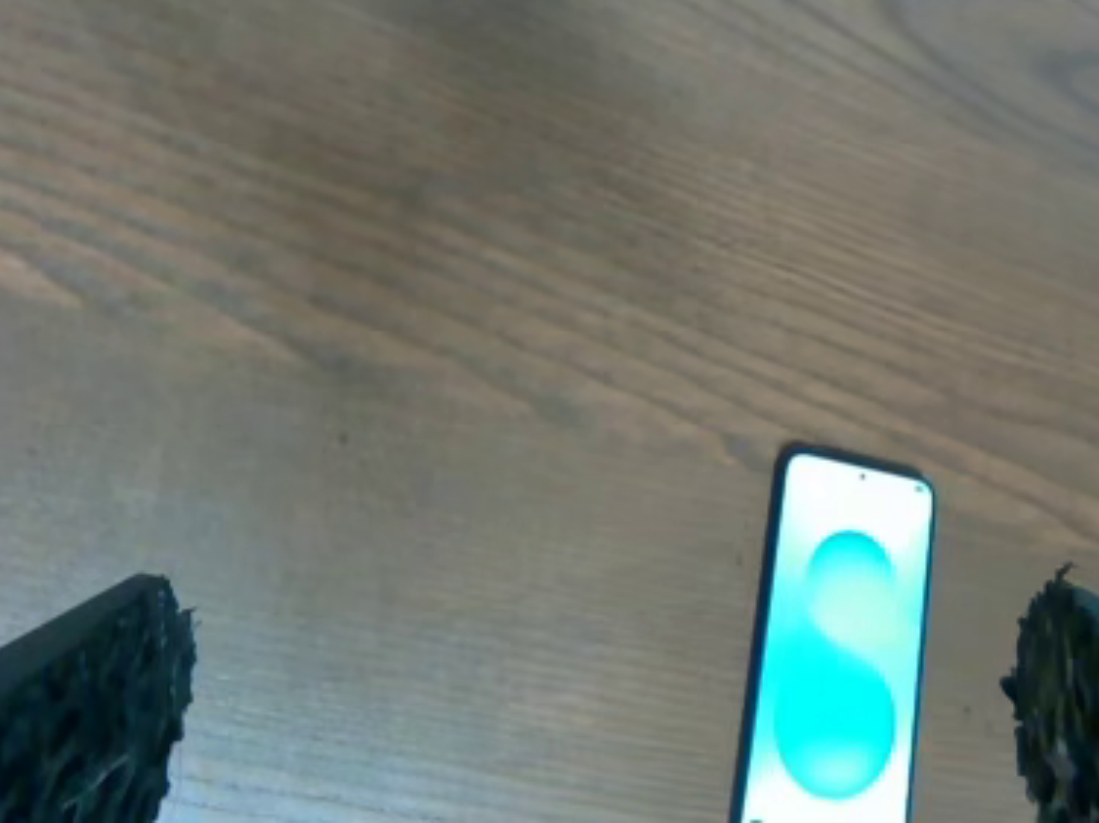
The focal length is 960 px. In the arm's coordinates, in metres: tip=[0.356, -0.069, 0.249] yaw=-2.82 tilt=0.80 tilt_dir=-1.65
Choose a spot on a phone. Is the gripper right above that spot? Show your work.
Phone: at (833, 675)
Spot straight below the gripper: (322, 573)
Gap right in the image ≈ 0.199 m
Gap up in the image ≈ -0.039 m
Image right, in the arm's axes = (cos(yaw), sin(yaw)) = (cos(-2.82), sin(-2.82)) = (-0.949, -0.316)
Image up, in the arm's axes = (-sin(yaw), cos(yaw)) = (0.316, -0.949)
Move = gap right × image right + gap up × image up = 0.199 × (-0.949, -0.316) + (-0.039) × (0.316, -0.949) = (-0.201, -0.026) m
New position = tip + move = (0.356, -0.069) + (-0.201, -0.026) = (0.155, -0.095) m
Length of the move = √((-0.201)² + (-0.026)²) = 0.203 m
Lined up (within 0.02 m)? 0.203 ≥ 0.02, so no
